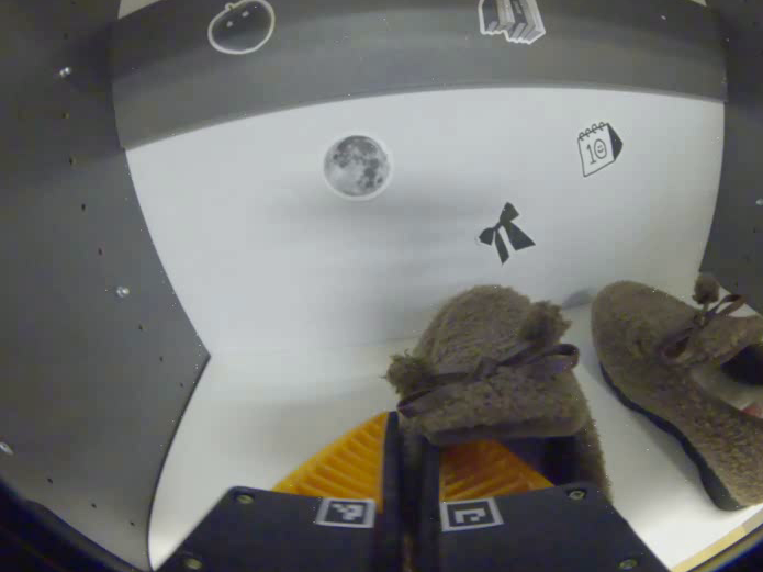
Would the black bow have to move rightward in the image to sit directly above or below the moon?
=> no
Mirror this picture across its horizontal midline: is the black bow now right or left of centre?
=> right
